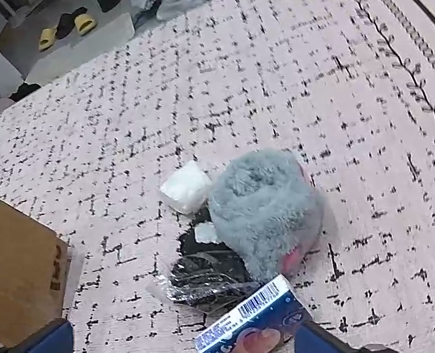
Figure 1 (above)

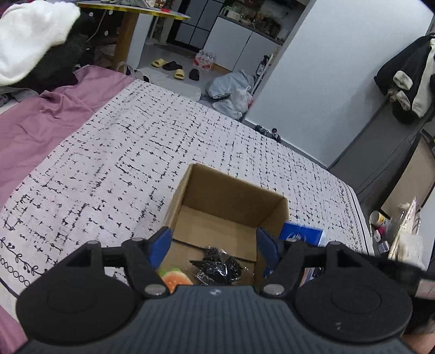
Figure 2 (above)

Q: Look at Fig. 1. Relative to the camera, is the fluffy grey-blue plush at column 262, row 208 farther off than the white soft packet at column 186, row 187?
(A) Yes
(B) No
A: B
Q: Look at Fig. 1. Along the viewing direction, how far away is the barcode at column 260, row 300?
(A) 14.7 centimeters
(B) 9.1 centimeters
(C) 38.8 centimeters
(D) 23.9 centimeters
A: D
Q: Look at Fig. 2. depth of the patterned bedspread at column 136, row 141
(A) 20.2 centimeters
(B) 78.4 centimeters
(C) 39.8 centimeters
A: C
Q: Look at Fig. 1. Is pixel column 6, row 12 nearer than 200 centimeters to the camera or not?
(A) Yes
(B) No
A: B
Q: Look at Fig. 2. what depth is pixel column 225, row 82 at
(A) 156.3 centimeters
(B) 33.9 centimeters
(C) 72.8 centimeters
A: A
